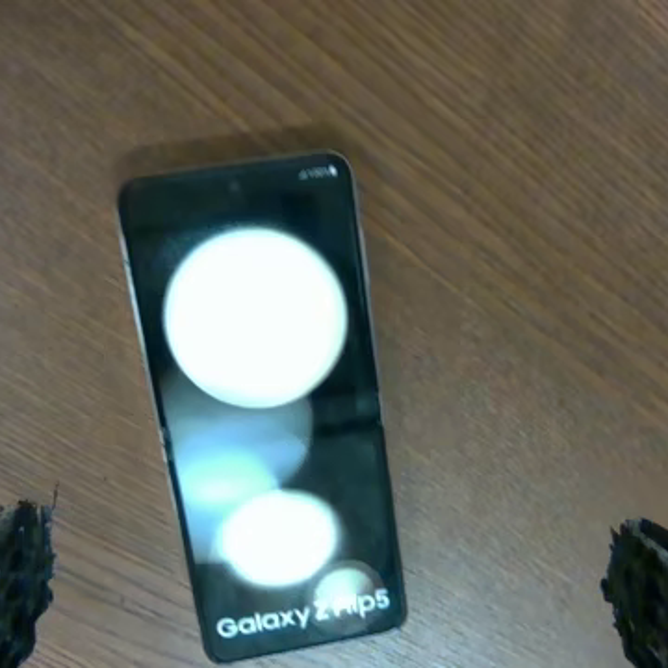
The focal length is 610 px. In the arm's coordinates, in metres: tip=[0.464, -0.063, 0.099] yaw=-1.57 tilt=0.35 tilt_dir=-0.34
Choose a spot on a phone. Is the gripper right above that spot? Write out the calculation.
Phone: at (260, 401)
Spot straight below the gripper: (300, 400)
Offset right in the image ≈ -0.013 m
Offset up in the image ≈ -0.001 m
Image right, in the arm's axes = (cos(yaw), sin(yaw)) = (cos(-1.57), sin(-1.57)) = (0.001, -1.000)
Image up, in the arm's axes = (-sin(yaw), cos(yaw)) = (1.000, 0.001)
Move = offset right * image right + offset up * image up = -0.013 * (0.001, -1.000) + (-0.001) * (1.000, 0.001) = (-0.001, 0.013) m
Goal = tip + move = (0.464, -0.063) + (-0.001, 0.013) = (0.463, -0.050) m
Distance to move = sqrt((-0.001)^2 + 0.013^2) = 0.013 m
Lined up (within 0.02 m)? 0.013 < 0.02, so yes
